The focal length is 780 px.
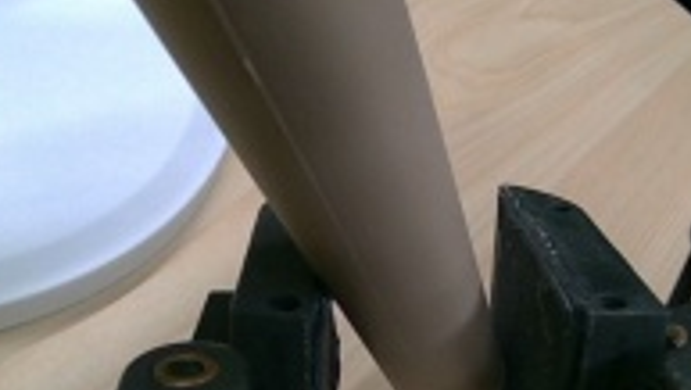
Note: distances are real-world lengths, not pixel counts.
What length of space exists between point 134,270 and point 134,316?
0.043 feet

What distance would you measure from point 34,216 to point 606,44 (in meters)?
0.310

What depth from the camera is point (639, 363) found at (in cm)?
7.9

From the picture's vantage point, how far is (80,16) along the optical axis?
0.249 meters

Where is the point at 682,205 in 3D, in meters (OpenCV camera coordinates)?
(0.151, 0.005, 0.345)

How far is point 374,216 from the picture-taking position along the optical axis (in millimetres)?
79

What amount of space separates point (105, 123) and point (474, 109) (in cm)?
15.6

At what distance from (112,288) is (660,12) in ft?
1.240

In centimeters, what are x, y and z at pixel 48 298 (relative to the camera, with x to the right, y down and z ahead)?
(-7.2, 2.5, 19.0)

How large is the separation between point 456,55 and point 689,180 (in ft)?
0.411

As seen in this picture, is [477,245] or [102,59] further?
[477,245]

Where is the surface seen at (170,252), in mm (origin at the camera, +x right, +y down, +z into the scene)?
(-50, 16, 221)

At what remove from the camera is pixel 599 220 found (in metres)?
0.312

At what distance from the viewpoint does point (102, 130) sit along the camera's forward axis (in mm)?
224

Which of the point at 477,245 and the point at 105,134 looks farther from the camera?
the point at 477,245

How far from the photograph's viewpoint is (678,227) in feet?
1.093

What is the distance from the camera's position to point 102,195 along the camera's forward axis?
211 mm

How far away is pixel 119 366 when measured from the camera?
0.194 metres

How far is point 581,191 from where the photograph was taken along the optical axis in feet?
1.049

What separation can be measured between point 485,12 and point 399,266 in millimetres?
312
